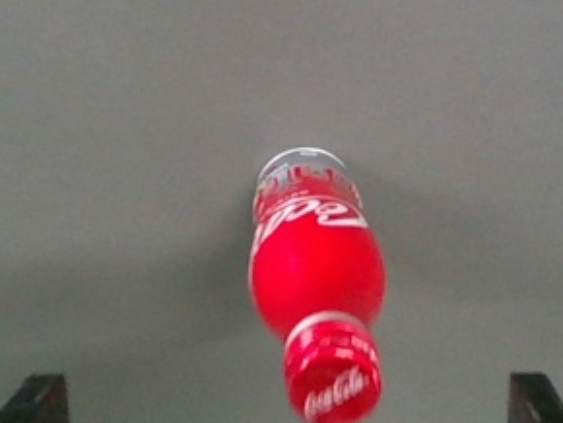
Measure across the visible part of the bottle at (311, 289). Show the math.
Actual size: about 4.5 cm
Endpoints: (259, 308), (383, 265)
Apparent size = sqrt((383 - 259)^2 + (308 - 265)^2) = 131 px
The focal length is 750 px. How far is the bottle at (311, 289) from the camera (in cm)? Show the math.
Depth = focal length * actual size / apparent size = 750 * 4.5 / 131 = 25.8 cm
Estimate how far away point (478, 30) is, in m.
0.377
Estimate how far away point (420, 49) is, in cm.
37.6
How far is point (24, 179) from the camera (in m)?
0.371
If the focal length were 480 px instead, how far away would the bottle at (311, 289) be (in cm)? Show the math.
Depth = focal length * actual size / apparent size = 480 * 4.5 / 131 = 16.5 cm
